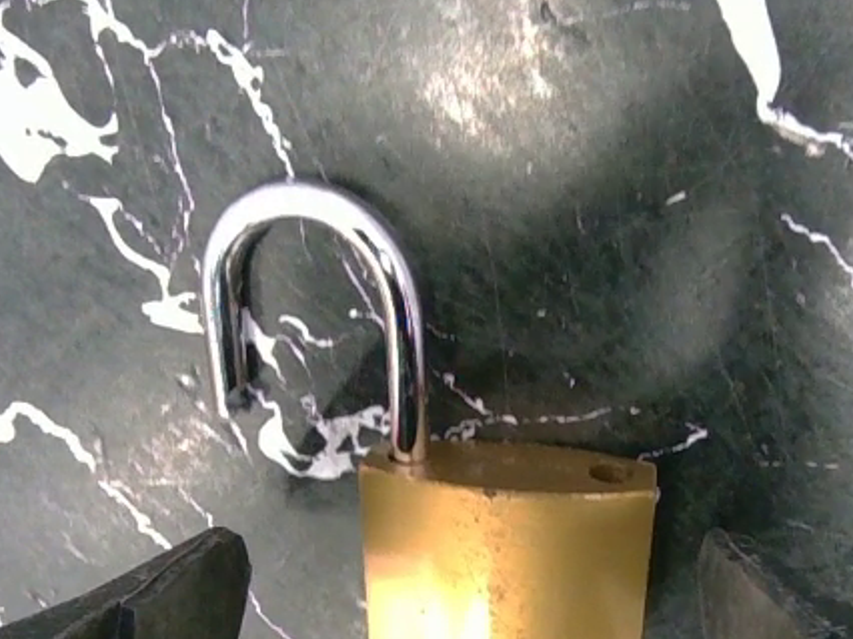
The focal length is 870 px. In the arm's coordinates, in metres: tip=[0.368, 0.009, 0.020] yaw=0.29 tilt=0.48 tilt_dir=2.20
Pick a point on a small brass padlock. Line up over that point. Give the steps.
Small brass padlock: pixel (509, 527)
Where the gripper would land: (468, 550)
Offset right in the image ≈ 0.008 m
Offset up in the image ≈ 0.010 m
Image right, in the arm's axes = (cos(yaw), sin(yaw)) = (cos(0.29), sin(0.29)) = (0.958, 0.286)
Image up, in the arm's axes = (-sin(yaw), cos(yaw)) = (-0.286, 0.958)
Move = offset right * image right + offset up * image up = 0.008 * (0.958, 0.286) + 0.010 * (-0.286, 0.958) = (0.005, 0.012) m
New position = tip + move = (0.368, 0.009) + (0.005, 0.012) = (0.373, 0.021) m
Distance to move = sqrt(0.005^2 + 0.012^2) = 0.013 m
Already lined up (within 0.02 m)? 0.013 < 0.02, so yes
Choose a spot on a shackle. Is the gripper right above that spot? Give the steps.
Shackle: pixel (285, 199)
Where the gripper would land: (468, 550)
Offset right in the image ≈ -0.027 m
Offset up in the image ≈ 0.058 m
Image right, in the arm's axes = (cos(yaw), sin(yaw)) = (cos(0.29), sin(0.29)) = (0.958, 0.286)
Image up, in the arm's axes = (-sin(yaw), cos(yaw)) = (-0.286, 0.958)
Move = offset right * image right + offset up * image up = -0.027 * (0.958, 0.286) + 0.058 * (-0.286, 0.958) = (-0.042, 0.048) m
New position = tip + move = (0.368, 0.009) + (-0.042, 0.048) = (0.326, 0.057) m
Distance to move = sqrt((-0.042)^2 + 0.048^2) = 0.064 m
Lined up (within 0.02 m)? 0.064 >= 0.02, so no
